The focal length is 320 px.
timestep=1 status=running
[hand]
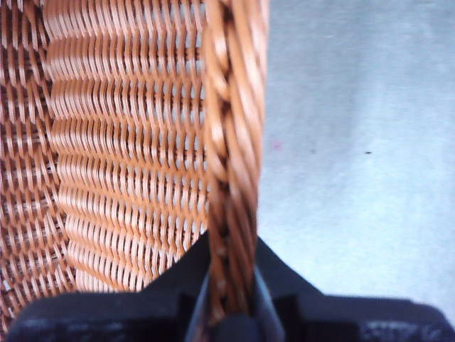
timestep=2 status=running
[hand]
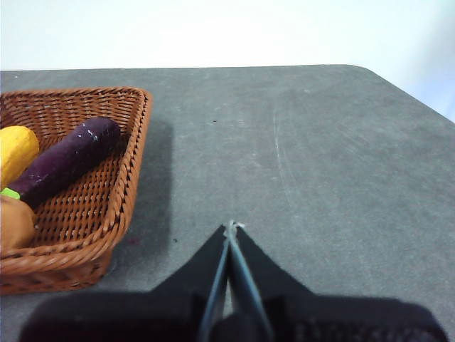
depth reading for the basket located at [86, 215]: 29.3 cm.
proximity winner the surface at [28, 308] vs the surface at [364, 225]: The surface at [28, 308].
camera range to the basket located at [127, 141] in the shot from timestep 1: 19.3 cm.
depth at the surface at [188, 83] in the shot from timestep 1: 16.7 cm.
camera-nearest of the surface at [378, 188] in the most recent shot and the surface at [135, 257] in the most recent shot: The surface at [135, 257] in the most recent shot.
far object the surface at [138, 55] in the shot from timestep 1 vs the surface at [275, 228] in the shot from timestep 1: The surface at [275, 228] in the shot from timestep 1.
